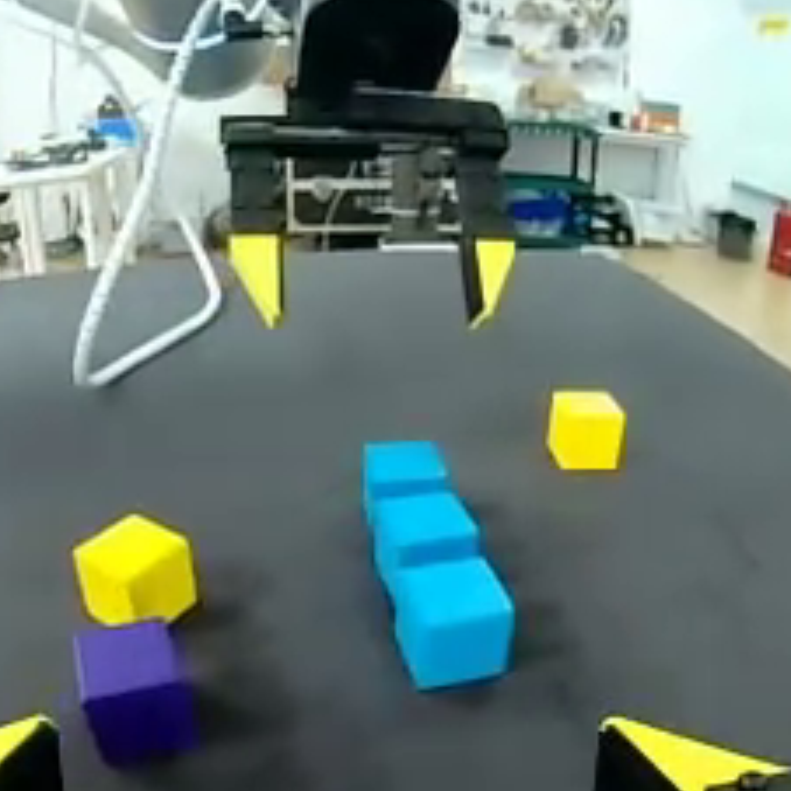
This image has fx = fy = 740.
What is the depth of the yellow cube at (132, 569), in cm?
26.4
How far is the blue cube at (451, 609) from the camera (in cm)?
24.1
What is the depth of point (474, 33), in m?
3.96
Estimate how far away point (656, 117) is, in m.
4.25
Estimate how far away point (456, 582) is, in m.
0.24
